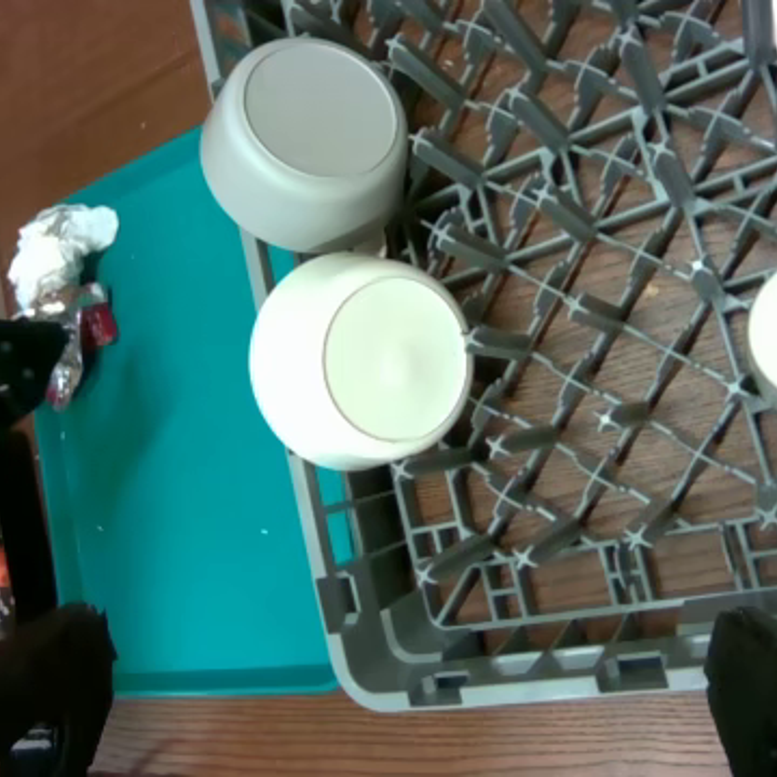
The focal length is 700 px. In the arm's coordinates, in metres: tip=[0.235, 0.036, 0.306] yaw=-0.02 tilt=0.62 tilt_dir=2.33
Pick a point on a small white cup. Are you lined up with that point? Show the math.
Small white cup: pixel (359, 352)
Where the gripper would land if it went straight down: (671, 450)
Gap right in the picture ≈ -0.129 m
Gap up in the picture ≈ 0.048 m
Picture right, in the arm's axes = (cos(yaw), sin(yaw)) = (cos(-0.02), sin(-0.02)) = (1.000, -0.020)
Picture up, in the arm's axes = (-sin(yaw), cos(yaw)) = (0.020, 1.000)
Move = gap right × picture right + gap up × picture up = -0.129 × (1.000, -0.020) + 0.048 × (0.020, 1.000) = (-0.128, 0.051) m
New position = tip + move = (0.235, 0.036) + (-0.128, 0.051) = (0.107, 0.087) m
Distance to move = √((-0.128)² + 0.051²) = 0.138 m
Lined up (within 0.02 m)? 0.138 ≥ 0.02, so no
